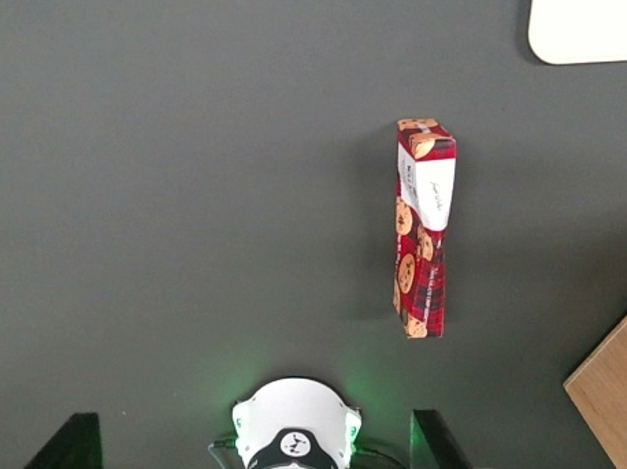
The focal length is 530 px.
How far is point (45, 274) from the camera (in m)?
0.707
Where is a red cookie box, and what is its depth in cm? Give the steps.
Location: (425, 226)
Edge pixels: (421, 338), (427, 120)
Apparent size = √((427 − 421)² + (338 − 120)²) = 218 px
Real size ≈ 24.8 cm
Depth = focal length × real size / apparent size = 530 × 24.8 / 218 = 60.3 cm
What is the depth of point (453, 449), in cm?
12.2
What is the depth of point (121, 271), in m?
0.698
